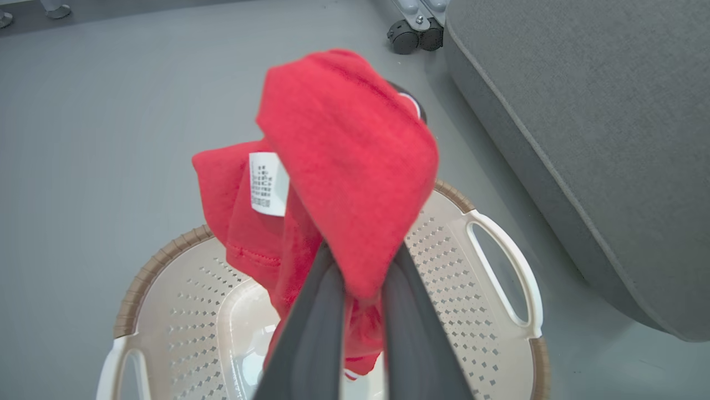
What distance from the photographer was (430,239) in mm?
317

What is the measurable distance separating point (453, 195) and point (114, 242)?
41.3 centimetres

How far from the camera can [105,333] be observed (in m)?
0.295

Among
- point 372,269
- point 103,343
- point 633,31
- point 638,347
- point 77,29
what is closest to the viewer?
point 372,269

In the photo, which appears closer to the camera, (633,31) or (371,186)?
(371,186)

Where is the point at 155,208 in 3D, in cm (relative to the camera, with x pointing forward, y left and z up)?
(35.8, 26.9, -2.4)

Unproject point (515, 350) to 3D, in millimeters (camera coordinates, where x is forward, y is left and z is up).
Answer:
(236, -144, -144)

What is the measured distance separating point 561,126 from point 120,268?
571 millimetres

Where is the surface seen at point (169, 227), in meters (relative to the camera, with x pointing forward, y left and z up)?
(0.352, 0.245, -0.049)

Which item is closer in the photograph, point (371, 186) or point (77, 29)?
point (371, 186)

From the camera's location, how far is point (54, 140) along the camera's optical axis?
366 millimetres

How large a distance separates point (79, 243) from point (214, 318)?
0.705 ft

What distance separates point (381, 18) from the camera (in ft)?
1.936

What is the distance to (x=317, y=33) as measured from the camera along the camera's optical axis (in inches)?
21.19

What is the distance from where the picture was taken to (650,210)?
264 millimetres

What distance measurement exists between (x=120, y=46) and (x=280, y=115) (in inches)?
22.80

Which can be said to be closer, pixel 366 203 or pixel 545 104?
pixel 366 203

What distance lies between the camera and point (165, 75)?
43.9 cm

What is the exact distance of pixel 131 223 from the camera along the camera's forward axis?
34.5 cm

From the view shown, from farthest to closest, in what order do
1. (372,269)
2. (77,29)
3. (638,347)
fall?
1. (77,29)
2. (638,347)
3. (372,269)

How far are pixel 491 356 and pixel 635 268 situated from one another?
0.205 meters

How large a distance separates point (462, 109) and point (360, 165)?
1.722 feet

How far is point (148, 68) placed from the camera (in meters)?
0.440
